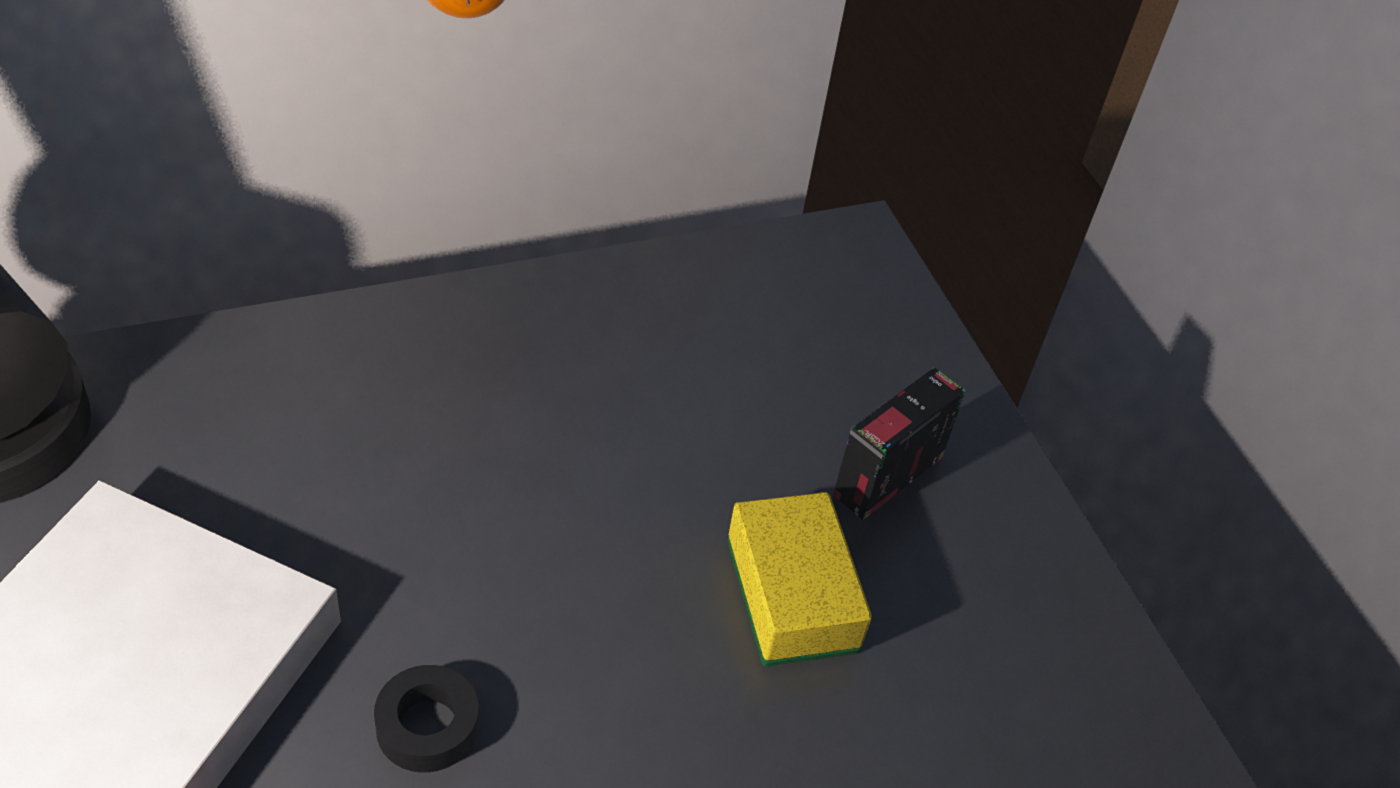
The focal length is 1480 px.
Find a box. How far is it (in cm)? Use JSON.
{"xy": [898, 442], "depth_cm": 91.8}
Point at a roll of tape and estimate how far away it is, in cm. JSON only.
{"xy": [436, 744], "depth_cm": 80.6}
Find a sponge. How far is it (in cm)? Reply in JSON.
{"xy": [797, 579], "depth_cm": 87.7}
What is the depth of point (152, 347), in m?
0.999
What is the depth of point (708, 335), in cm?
105.9
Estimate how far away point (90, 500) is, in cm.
86.8
